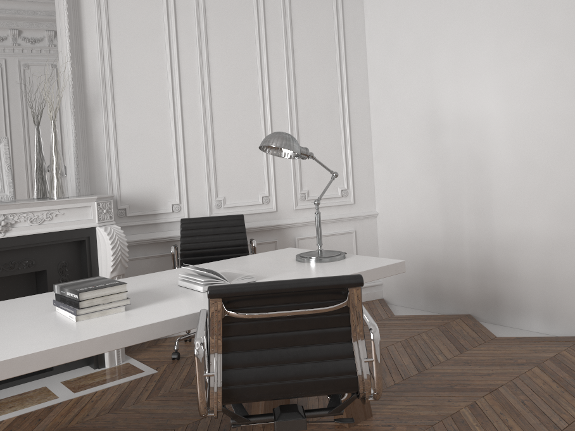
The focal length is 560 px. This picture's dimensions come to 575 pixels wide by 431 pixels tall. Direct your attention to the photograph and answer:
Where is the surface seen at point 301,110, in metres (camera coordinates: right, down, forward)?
(0.12, -0.91, 4.77)

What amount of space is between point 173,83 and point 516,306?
3087 millimetres

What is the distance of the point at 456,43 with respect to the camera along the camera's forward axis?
431 cm

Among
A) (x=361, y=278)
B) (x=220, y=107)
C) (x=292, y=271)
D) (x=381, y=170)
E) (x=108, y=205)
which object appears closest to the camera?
(x=361, y=278)

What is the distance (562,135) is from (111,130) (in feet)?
10.5

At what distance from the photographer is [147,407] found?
3114 millimetres

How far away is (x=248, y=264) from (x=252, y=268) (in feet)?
0.41

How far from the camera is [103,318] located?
2.08 meters

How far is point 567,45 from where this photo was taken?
370 cm

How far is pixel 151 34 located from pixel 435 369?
311cm

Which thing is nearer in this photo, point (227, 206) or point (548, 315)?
point (548, 315)

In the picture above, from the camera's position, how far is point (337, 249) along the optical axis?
196 inches

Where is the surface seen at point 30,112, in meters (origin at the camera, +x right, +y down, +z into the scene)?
(-1.76, -0.70, 3.76)

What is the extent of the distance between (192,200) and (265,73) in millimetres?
1219

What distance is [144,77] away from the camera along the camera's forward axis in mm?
4207

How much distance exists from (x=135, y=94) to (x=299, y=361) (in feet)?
9.82

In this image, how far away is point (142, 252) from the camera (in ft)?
14.1

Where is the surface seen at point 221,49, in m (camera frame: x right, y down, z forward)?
(-0.54, -1.35, 4.45)

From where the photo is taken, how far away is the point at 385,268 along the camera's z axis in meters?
2.77

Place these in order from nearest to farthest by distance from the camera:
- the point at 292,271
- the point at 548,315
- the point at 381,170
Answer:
1. the point at 292,271
2. the point at 548,315
3. the point at 381,170

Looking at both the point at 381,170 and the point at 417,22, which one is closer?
the point at 417,22

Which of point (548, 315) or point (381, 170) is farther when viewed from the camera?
point (381, 170)

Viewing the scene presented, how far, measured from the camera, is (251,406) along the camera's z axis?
305cm
